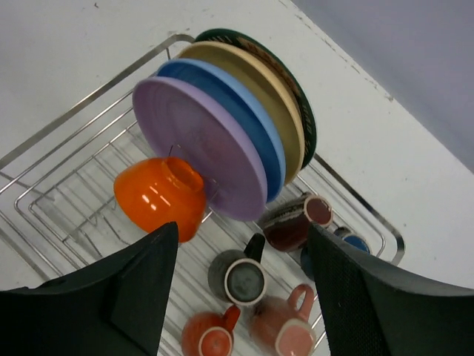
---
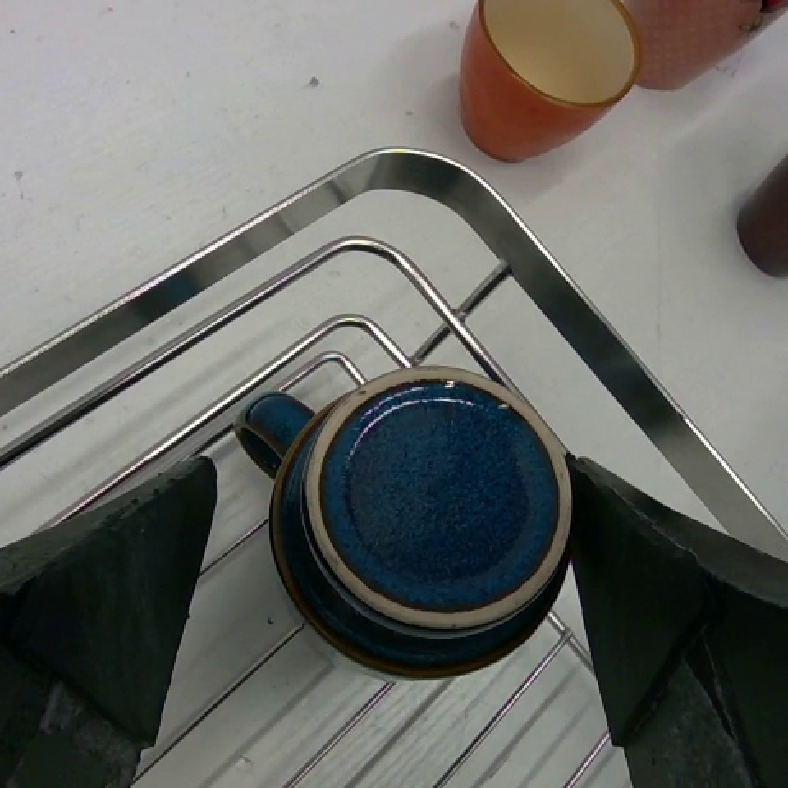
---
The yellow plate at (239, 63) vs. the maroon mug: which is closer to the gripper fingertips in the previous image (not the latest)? the yellow plate
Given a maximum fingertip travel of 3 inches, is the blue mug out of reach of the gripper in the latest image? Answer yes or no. no
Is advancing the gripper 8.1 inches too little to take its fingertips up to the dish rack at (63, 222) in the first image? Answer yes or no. no
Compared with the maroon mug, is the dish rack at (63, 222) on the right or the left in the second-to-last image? left
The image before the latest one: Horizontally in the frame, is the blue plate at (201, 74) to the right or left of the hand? left
